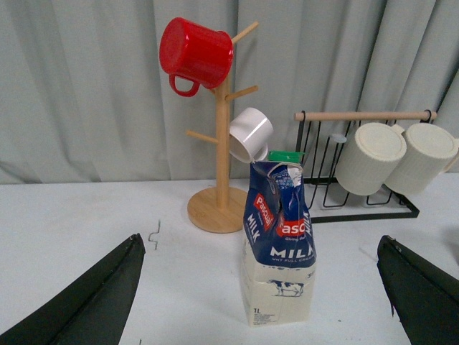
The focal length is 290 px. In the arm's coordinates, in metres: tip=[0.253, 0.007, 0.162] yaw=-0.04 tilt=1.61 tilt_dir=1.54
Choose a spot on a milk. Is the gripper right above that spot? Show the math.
Milk: pixel (279, 247)
Going straight down, the gripper lands: below the image
Gap right in the image ≈ 0.040 m
Gap up in the image ≈ 0.120 m
Image right, in the arm's axes = (cos(yaw), sin(yaw)) = (cos(-0.04), sin(-0.04)) = (0.999, -0.040)
Image up, in the arm's axes = (-sin(yaw), cos(yaw)) = (0.040, 0.999)
Move = gap right × image right + gap up × image up = 0.040 × (0.999, -0.040) + 0.120 × (0.040, 0.999) = (0.045, 0.118) m
New position = tip + move = (0.253, 0.007) + (0.045, 0.118) = (0.298, 0.125) m
Length of the move = √(0.045² + 0.118²) = 0.126 m
Lined up (within 0.02 m)? 0.126 ≥ 0.02, so no
